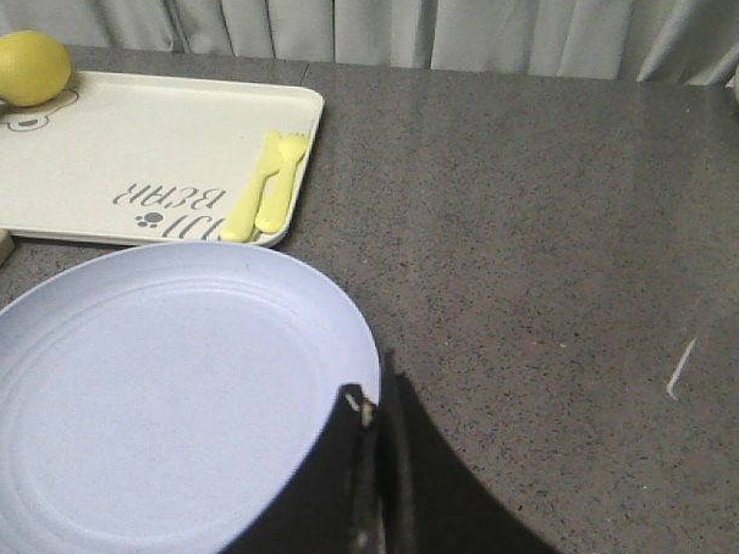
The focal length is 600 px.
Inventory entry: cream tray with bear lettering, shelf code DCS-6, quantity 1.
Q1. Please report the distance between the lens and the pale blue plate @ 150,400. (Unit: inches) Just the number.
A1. 13.6

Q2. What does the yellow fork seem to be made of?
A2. It seems to be made of plastic.

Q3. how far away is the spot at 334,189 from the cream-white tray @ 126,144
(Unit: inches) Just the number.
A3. 7.9

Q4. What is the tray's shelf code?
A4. DCS-6

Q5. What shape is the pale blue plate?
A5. Round

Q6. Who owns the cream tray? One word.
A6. Unknown

